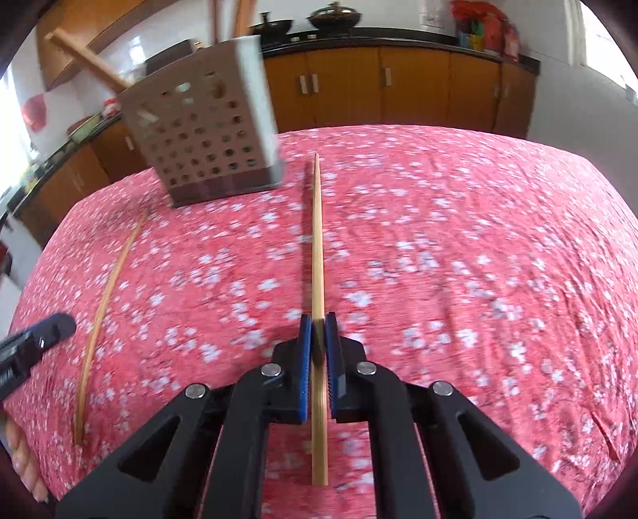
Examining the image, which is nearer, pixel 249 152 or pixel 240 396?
pixel 240 396

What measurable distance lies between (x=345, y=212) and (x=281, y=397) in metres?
0.147

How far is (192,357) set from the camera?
124mm

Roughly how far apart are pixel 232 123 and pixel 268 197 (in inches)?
2.93

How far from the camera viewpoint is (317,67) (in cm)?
94.4

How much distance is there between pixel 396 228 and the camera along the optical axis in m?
0.170

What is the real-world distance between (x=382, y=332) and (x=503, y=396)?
0.262 ft

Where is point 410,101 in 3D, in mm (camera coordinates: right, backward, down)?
(508, -1081, -869)

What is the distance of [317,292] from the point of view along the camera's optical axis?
13.9cm

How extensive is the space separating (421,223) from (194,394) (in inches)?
6.82

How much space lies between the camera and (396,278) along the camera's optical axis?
14.3 cm

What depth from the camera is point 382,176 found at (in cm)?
21.6

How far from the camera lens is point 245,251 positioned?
17.3 centimetres

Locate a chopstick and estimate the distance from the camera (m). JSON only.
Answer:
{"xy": [317, 240], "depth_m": 0.164}

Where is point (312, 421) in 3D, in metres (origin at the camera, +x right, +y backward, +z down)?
(-0.003, -0.096, 0.074)

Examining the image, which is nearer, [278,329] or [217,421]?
[217,421]

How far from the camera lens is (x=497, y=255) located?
14.2 centimetres

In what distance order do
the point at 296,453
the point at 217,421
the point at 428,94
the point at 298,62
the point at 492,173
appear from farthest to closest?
the point at 428,94
the point at 298,62
the point at 492,173
the point at 296,453
the point at 217,421
